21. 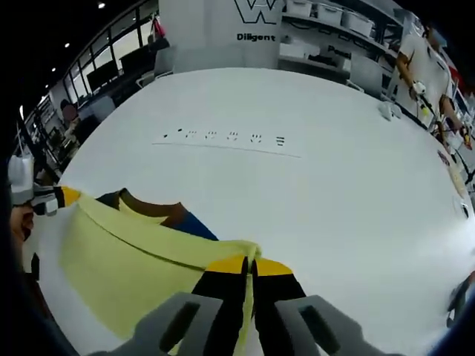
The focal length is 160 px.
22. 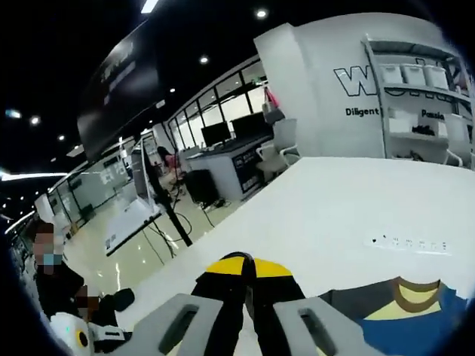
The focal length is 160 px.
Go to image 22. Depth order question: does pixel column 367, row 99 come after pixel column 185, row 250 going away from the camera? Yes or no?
yes
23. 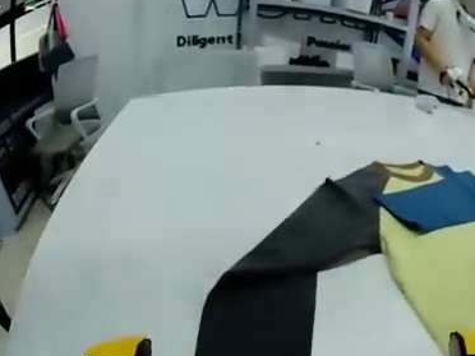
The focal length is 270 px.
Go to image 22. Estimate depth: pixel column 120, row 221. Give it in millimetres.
513mm
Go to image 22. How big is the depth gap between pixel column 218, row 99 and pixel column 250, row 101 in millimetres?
529mm
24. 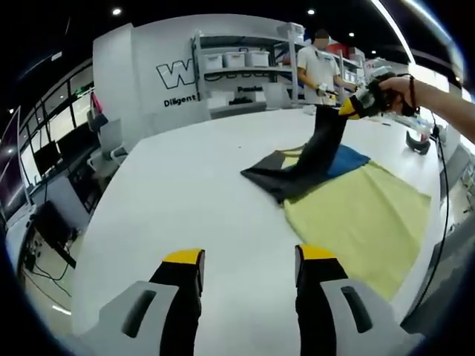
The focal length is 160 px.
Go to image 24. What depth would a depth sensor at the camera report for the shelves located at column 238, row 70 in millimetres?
1913mm
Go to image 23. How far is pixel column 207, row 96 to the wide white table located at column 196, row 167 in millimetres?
520mm
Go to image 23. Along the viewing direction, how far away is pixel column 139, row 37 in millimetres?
2134mm
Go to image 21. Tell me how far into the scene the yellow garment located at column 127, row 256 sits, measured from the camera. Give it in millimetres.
137mm
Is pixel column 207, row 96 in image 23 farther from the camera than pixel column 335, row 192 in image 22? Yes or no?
yes
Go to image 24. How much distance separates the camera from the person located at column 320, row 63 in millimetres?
1075mm
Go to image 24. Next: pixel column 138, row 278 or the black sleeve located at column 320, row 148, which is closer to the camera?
pixel column 138, row 278
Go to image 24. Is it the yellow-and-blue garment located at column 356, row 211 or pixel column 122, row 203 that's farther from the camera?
pixel column 122, row 203
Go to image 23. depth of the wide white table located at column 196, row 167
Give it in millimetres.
444mm
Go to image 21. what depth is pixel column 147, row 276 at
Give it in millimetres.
127mm
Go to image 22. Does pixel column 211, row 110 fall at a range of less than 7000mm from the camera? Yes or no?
yes
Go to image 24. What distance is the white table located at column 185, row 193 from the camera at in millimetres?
325mm
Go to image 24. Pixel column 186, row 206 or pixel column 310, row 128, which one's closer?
pixel column 186, row 206
